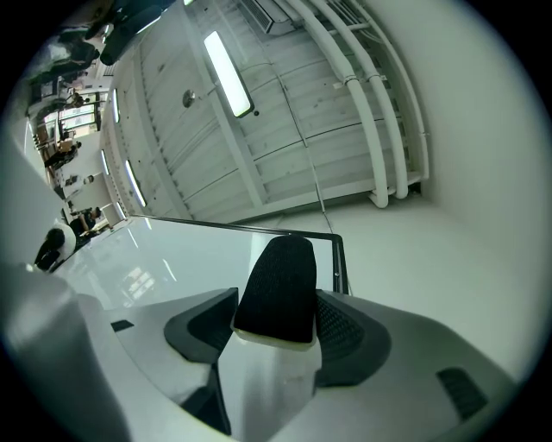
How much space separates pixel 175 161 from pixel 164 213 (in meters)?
1.601

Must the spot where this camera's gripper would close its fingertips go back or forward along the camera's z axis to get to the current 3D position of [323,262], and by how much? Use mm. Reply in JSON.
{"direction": "forward", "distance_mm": 96}

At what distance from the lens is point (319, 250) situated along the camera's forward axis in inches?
8.97

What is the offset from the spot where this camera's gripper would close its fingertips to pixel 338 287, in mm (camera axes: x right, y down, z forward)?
(90, 33, 48)

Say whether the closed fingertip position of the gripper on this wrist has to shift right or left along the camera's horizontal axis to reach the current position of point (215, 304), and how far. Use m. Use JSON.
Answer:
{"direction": "left", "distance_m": 0.034}

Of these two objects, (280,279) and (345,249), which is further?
(345,249)

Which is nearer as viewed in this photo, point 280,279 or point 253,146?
point 280,279

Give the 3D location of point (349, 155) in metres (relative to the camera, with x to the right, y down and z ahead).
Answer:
(0.728, -0.676, 1.110)

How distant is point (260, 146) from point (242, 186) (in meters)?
0.564

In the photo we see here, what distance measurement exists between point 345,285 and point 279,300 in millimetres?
110

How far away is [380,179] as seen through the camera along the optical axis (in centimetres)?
78.1

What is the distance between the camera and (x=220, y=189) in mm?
1807

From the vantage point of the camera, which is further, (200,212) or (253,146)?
(200,212)

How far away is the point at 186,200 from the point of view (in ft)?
7.171

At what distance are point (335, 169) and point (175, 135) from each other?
2.432 meters

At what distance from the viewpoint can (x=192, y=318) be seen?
55mm

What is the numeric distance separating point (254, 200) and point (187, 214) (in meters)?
1.749

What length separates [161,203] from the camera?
8.270 ft

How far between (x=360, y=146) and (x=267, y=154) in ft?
3.176

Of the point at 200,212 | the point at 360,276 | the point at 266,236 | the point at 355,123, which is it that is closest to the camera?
the point at 266,236

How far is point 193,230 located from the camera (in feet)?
1.140

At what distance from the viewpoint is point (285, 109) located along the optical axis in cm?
106.0

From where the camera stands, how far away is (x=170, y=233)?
1.132ft

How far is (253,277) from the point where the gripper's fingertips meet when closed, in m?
0.015

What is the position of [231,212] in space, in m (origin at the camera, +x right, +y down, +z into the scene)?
(-0.689, -0.169, 1.940)

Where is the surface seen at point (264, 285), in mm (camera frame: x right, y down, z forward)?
(-10, 52, 104)

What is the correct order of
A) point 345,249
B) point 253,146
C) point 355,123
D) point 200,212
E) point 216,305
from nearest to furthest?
point 216,305, point 345,249, point 355,123, point 253,146, point 200,212
